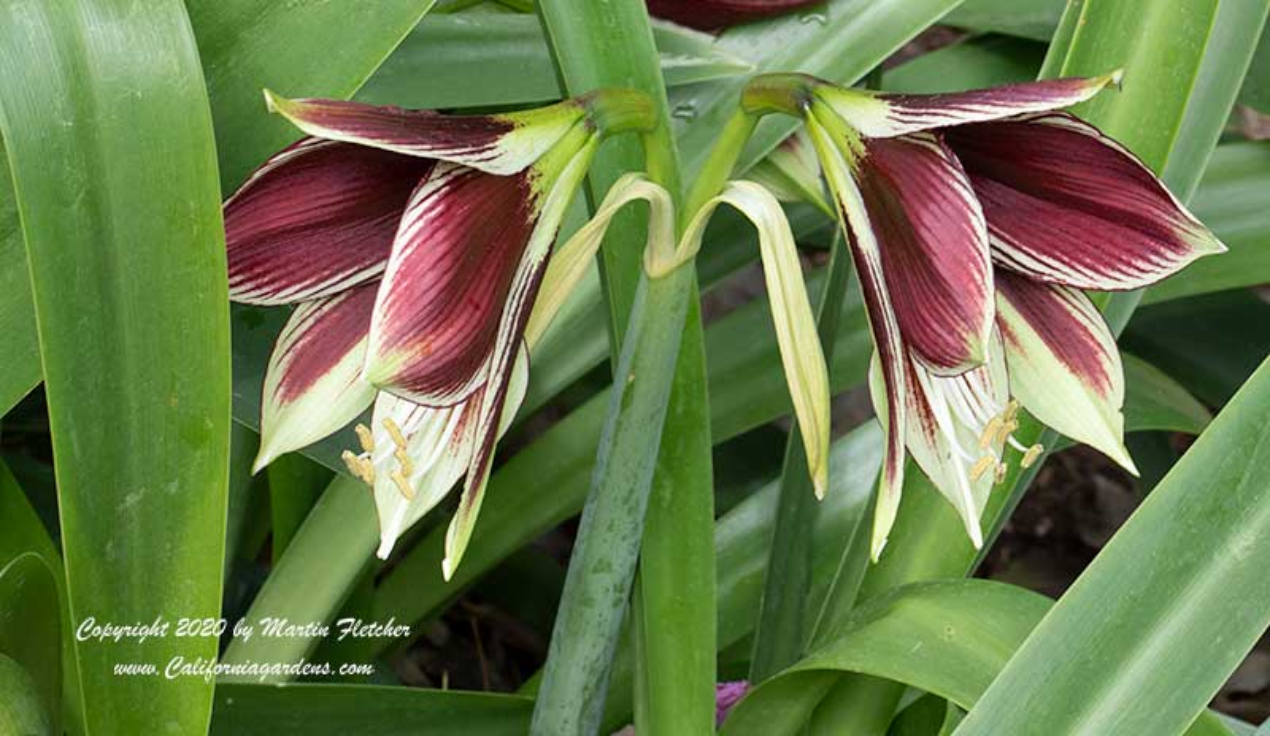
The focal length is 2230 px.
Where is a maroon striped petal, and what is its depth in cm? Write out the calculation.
Location: (877, 325)
Opposite edges: (813, 116), (880, 554)
Apparent span = sqrt((880 - 813)^2 + (554 - 116)^2) = 443 px
Real span ≈ 11.0 cm
Distance = focal length * real span / apparent span = 2230 * 11.0 / 443 = 55.4 cm
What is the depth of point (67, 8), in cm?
56.9
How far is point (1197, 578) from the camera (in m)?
0.572
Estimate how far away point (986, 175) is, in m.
0.564
